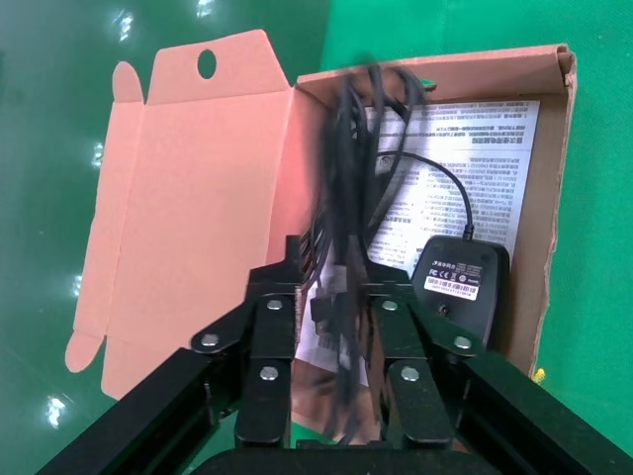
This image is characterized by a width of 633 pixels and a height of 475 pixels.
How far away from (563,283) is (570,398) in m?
0.061

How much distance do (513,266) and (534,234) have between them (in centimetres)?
2.1

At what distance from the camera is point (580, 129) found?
24.2cm

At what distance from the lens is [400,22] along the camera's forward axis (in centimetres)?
30.6

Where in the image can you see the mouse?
(462, 285)

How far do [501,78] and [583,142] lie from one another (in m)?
0.057

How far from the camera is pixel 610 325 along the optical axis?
0.227m

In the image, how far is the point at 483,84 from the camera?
0.812ft

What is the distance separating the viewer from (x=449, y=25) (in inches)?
11.29

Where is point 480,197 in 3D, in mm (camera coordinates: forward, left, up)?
(262, -98, 24)

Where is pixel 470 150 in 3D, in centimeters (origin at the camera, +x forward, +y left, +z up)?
(26.7, -9.4, 5.3)

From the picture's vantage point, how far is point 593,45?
0.241 metres

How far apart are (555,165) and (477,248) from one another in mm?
67

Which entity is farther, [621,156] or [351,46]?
[351,46]

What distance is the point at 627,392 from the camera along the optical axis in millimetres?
221

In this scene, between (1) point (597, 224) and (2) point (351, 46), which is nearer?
(1) point (597, 224)

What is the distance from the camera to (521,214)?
0.249 m
